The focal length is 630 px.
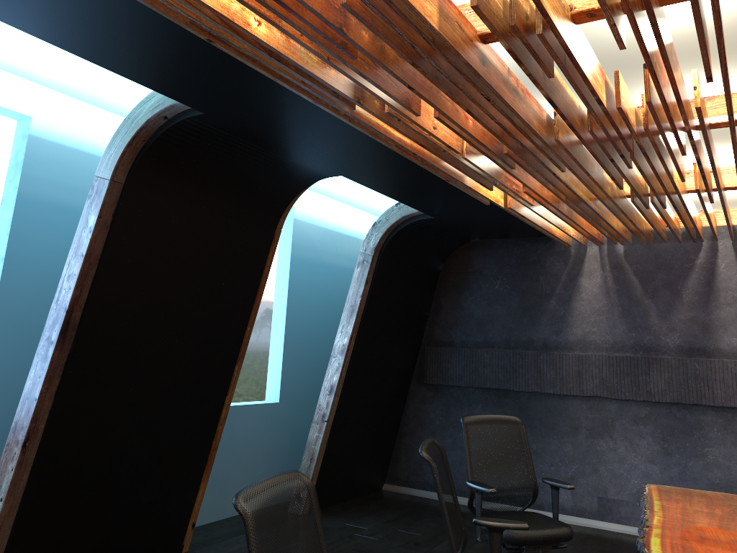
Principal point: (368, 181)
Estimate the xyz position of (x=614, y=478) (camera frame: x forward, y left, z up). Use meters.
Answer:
(6.53, -2.54, -3.07)

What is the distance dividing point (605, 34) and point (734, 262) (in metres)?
3.92

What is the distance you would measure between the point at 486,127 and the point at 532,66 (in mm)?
716

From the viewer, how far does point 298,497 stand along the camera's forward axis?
2.27 meters

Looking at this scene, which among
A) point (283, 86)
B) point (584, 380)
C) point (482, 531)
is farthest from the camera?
point (584, 380)

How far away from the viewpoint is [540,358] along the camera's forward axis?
23.6 feet

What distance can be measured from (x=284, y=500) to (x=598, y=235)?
5378 millimetres

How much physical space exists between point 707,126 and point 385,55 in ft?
6.72

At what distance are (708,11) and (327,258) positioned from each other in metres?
5.53

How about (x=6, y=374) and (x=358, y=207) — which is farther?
(x=358, y=207)

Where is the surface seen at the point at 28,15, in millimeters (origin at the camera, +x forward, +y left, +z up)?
(2798, 1507, 737)

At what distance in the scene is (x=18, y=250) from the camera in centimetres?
470

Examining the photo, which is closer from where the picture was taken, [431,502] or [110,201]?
[110,201]

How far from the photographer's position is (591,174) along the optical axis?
14.4 ft

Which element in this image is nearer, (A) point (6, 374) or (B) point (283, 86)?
(B) point (283, 86)

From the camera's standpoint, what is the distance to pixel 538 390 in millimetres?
7110

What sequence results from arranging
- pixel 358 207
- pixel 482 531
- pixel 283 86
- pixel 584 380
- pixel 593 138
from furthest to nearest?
1. pixel 358 207
2. pixel 584 380
3. pixel 482 531
4. pixel 593 138
5. pixel 283 86

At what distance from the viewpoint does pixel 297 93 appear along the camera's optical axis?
10.5 ft

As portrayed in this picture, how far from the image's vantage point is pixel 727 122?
379 cm

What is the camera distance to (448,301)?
7961 mm

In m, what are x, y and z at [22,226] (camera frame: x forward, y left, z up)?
(4.74, 2.60, -0.34)

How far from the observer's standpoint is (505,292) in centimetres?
760

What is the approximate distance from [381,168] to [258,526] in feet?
10.6
